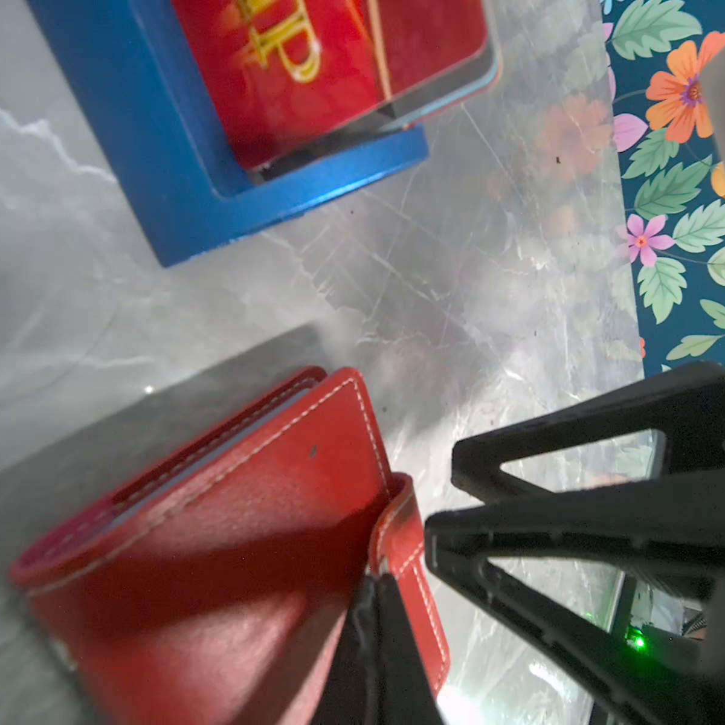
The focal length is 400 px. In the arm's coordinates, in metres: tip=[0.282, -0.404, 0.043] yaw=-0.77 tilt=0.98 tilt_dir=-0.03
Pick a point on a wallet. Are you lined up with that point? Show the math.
Wallet: at (191, 587)
Where the gripper would land if lowered vertically: (312, 565)
Error right in the picture ≈ -0.040 m
Error up in the picture ≈ 0.010 m, after correcting for the viewing angle (in raw pixels, the point is below the landing spot)
Picture right, in the arm's axes = (cos(yaw), sin(yaw)) = (cos(-0.77), sin(-0.77)) = (0.718, -0.696)
Picture up, in the arm's axes = (-sin(yaw), cos(yaw)) = (0.696, 0.718)
Move = error right × picture right + error up × picture up = -0.040 × (0.718, -0.696) + 0.010 × (0.696, 0.718) = (-0.022, 0.035) m
Goal = tip + move = (0.282, -0.404) + (-0.022, 0.035) = (0.260, -0.369) m
Distance to move = √((-0.022)² + 0.035²) = 0.041 m
Lined up (within 0.02 m)? 0.041 ≥ 0.02, so no
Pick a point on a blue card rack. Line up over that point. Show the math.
Blue card rack: at (118, 43)
Where the gripper would land if lowered vertically: (312, 565)
Error right in the picture ≈ -0.059 m
Error up in the picture ≈ 0.096 m
Picture right, in the arm's axes = (cos(yaw), sin(yaw)) = (cos(-0.77), sin(-0.77)) = (0.718, -0.696)
Picture up, in the arm's axes = (-sin(yaw), cos(yaw)) = (0.696, 0.718)
Move = error right × picture right + error up × picture up = -0.059 × (0.718, -0.696) + 0.096 × (0.696, 0.718) = (0.024, 0.110) m
Goal = tip + move = (0.282, -0.404) + (0.024, 0.110) = (0.306, -0.294) m
Distance to move = √(0.024² + 0.110²) = 0.113 m
Lined up before the move (within 0.02 m)? 0.113 ≥ 0.02, so no
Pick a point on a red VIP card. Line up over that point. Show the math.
Red VIP card: at (303, 64)
Where the gripper would land if lowered vertically: (312, 565)
Error right in the picture ≈ -0.035 m
Error up in the picture ≈ 0.097 m
Picture right, in the arm's axes = (cos(yaw), sin(yaw)) = (cos(-0.77), sin(-0.77)) = (0.718, -0.696)
Picture up, in the arm's axes = (-sin(yaw), cos(yaw)) = (0.696, 0.718)
Move = error right × picture right + error up × picture up = -0.035 × (0.718, -0.696) + 0.097 × (0.696, 0.718) = (0.042, 0.094) m
Goal = tip + move = (0.282, -0.404) + (0.042, 0.094) = (0.324, -0.310) m
Distance to move = √(0.042² + 0.094²) = 0.103 m
Lined up before the move (within 0.02 m)? 0.103 ≥ 0.02, so no
